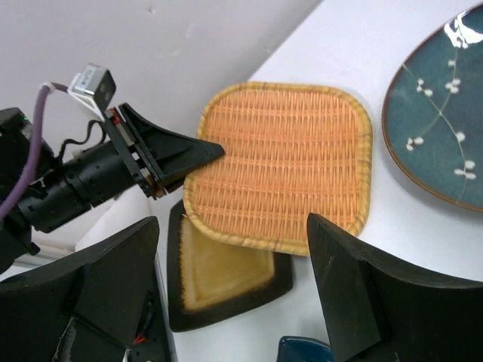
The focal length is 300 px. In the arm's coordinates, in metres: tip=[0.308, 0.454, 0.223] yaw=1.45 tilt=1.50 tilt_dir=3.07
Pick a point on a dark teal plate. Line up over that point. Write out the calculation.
Dark teal plate: pixel (433, 103)
Going straight down, the gripper lands at: (362, 296)
Gap right in the picture ≈ 0.117 m
Gap up in the picture ≈ 0.157 m
Picture right, in the arm's axes = (cos(yaw), sin(yaw)) = (cos(1.45), sin(1.45)) = (0.121, 0.993)
Picture up, in the arm's axes = (-sin(yaw), cos(yaw)) = (-0.993, 0.121)
Move = gap right × picture right + gap up × picture up = 0.117 × (0.121, 0.993) + 0.157 × (-0.993, 0.121) = (-0.142, 0.135) m
Goal = tip + move = (0.308, 0.454) + (-0.142, 0.135) = (0.166, 0.589) m
Length of the move = √((-0.142)² + 0.135²) = 0.196 m
Lined up before the move (within 0.02 m)? 0.196 ≥ 0.02, so no
